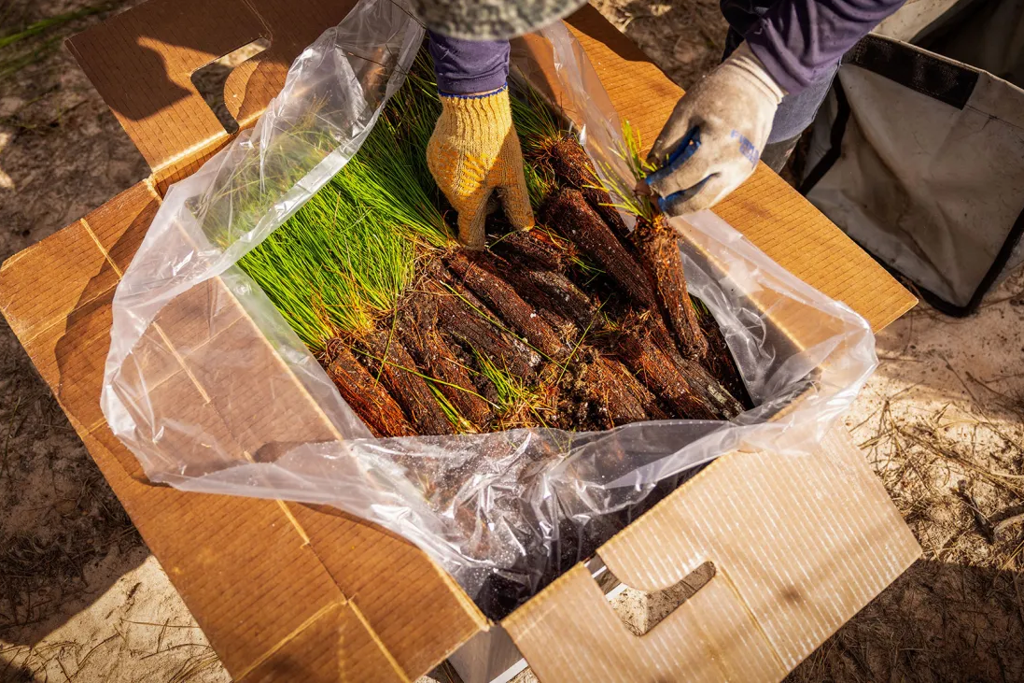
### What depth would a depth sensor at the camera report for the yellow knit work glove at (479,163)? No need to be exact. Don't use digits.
Sixty-seven centimetres.

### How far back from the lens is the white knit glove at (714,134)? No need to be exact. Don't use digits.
Sixty centimetres.

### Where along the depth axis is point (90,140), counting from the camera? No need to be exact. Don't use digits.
One hundred one centimetres.

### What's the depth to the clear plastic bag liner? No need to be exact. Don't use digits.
Sixty centimetres.

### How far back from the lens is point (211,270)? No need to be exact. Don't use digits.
Sixty-three centimetres.

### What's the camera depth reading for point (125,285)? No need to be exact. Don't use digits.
Sixty centimetres.

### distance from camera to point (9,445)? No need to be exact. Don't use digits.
Eighty-seven centimetres.

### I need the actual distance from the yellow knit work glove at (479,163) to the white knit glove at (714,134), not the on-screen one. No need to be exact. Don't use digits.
Eighteen centimetres.

